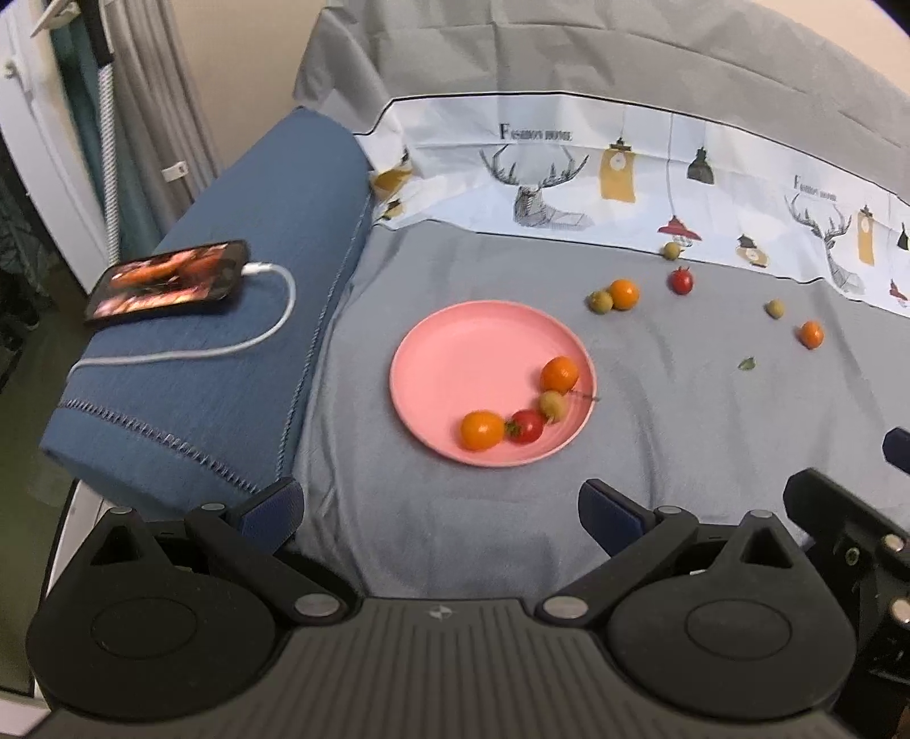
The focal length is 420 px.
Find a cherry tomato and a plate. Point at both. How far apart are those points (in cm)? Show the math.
Cherry tomato: pixel (526, 427), depth ≈ 37.2 cm
Plate: pixel (478, 355), depth ≈ 44.4 cm
Gap in the image plane ≈ 7.8 cm
Depth gap = 44.4 − 37.2 = 7.2 cm
Total distance = √(gap in the image plane² + depth gap²) = √(7.8² + 7.2²) = 10.6 cm
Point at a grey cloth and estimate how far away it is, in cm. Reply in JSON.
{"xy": [709, 437], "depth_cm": 37.3}
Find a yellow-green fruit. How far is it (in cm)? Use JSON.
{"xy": [598, 301], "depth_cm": 48.8}
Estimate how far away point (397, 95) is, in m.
0.568
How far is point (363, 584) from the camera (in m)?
0.313
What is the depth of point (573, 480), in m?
0.361
